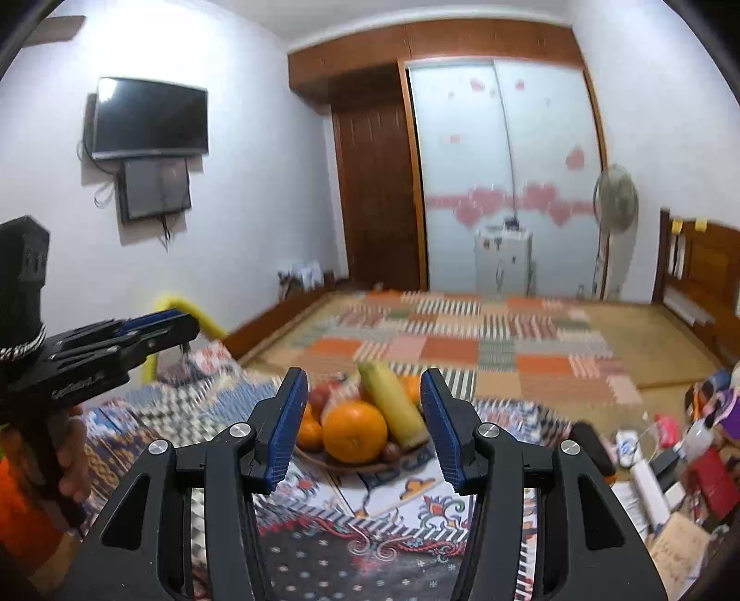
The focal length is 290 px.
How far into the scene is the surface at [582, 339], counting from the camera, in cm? approx. 78.7 cm
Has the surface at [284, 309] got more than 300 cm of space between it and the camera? no
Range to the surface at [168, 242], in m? approx. 1.190 m
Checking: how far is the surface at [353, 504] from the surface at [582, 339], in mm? approx. 971 mm
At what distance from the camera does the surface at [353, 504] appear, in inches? approx. 9.2 in
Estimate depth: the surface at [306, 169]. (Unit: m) approx. 2.395 m
